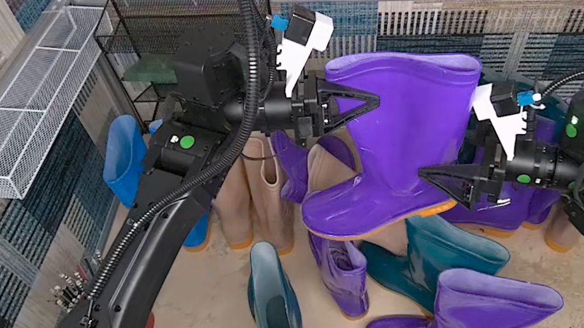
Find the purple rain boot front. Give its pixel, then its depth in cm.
(489, 302), 64.2 cm
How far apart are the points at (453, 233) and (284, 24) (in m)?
0.417
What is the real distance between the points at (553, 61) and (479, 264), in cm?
68.9
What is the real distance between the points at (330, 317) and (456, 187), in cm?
44.7
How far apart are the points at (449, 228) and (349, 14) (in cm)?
55.6
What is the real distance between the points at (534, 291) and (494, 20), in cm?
65.0
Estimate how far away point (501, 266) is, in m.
0.691
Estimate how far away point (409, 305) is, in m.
0.902
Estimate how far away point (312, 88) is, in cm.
51.5
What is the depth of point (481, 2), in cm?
101.8
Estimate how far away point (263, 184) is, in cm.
77.5
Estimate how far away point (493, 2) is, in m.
1.016
